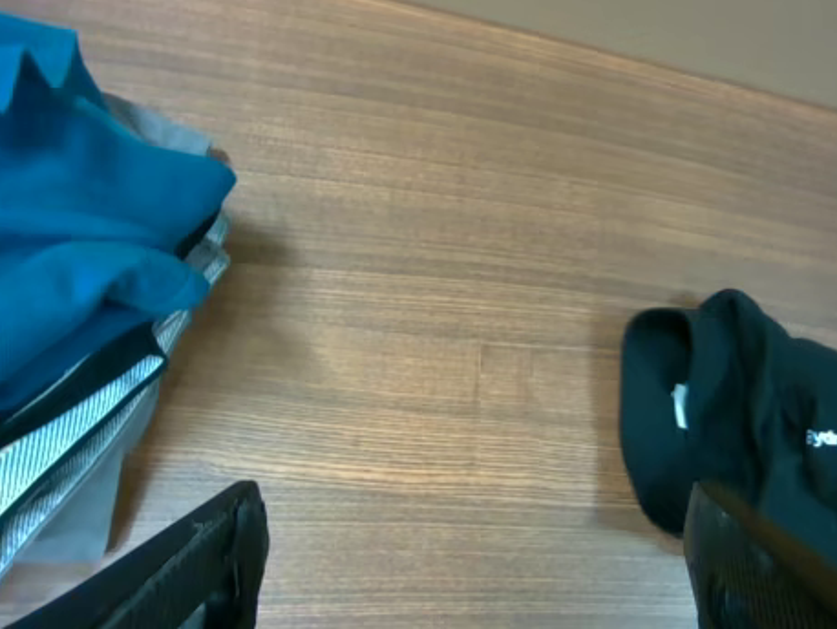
**Question:** I'm teleoperating. How do I nudge the gripper in its own frame to get to the blue garment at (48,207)?
Options: 6.9 inches to the right / 0.1 inches up / 6.3 inches forward | 6.9 inches to the left / 0.1 inches up / 6.3 inches forward
**Answer:** 6.9 inches to the left / 0.1 inches up / 6.3 inches forward

